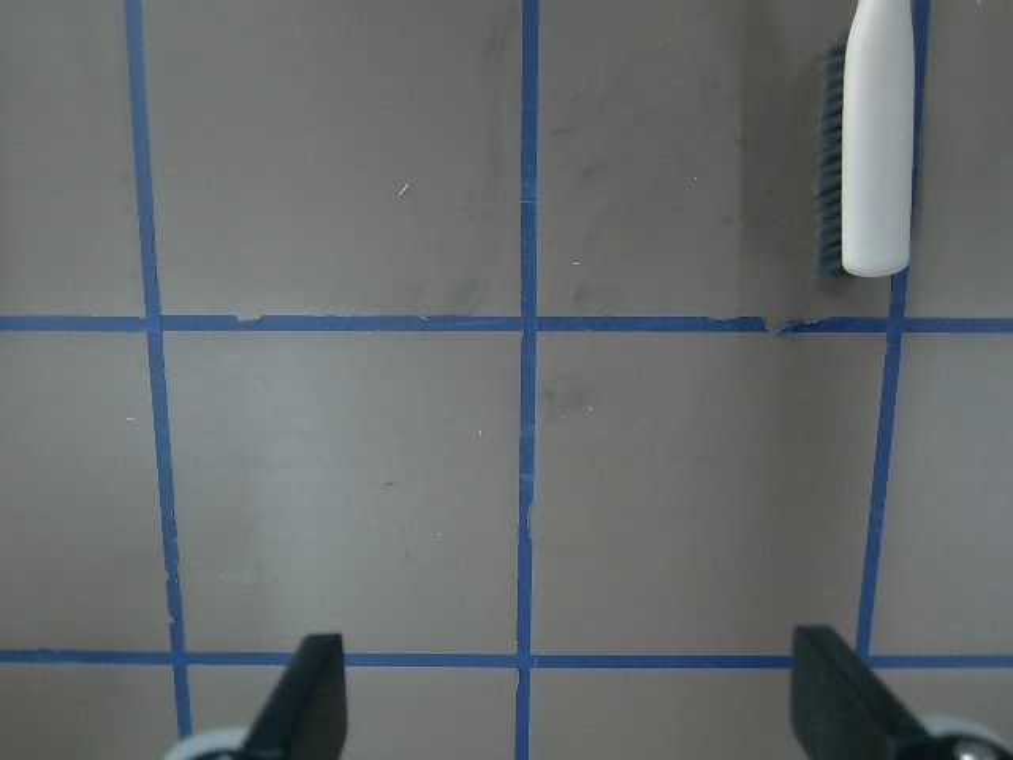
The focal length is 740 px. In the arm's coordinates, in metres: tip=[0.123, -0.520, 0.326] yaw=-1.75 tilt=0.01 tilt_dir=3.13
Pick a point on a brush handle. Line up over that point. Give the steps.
Brush handle: at (877, 141)
Where the gripper would land: (531, 414)
Gap right in the picture ≈ 0.188 m
Gap up in the picture ≈ 0.157 m
Picture right, in the arm's axes = (cos(yaw), sin(yaw)) = (cos(-1.75), sin(-1.75)) = (-0.178, -0.984)
Picture up, in the arm's axes = (-sin(yaw), cos(yaw)) = (0.984, -0.178)
Move = gap right × picture right + gap up × picture up = 0.188 × (-0.178, -0.984) + 0.157 × (0.984, -0.178) = (0.121, -0.213) m
New position = tip + move = (0.123, -0.520) + (0.121, -0.213) = (0.244, -0.733) m
Distance to move = √(0.121² + (-0.213)²) = 0.245 m
Lined up already (within 0.02 m)? 0.245 ≥ 0.02, so no
